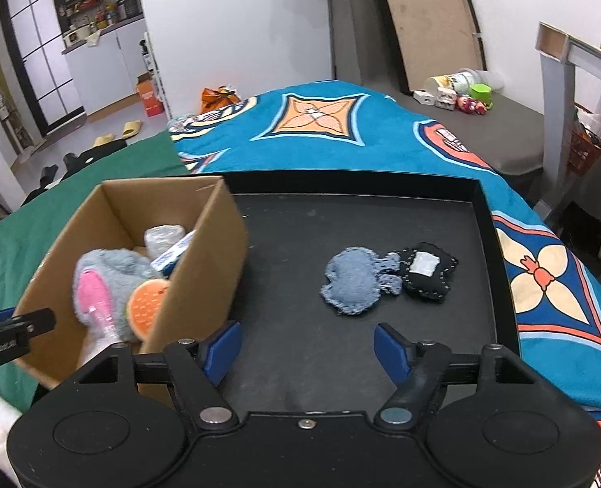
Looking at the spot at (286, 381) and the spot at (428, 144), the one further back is the spot at (428, 144).
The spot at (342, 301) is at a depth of 24.7 cm.
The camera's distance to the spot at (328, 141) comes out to 44.3 cm.
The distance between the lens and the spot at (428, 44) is 60.3 cm.
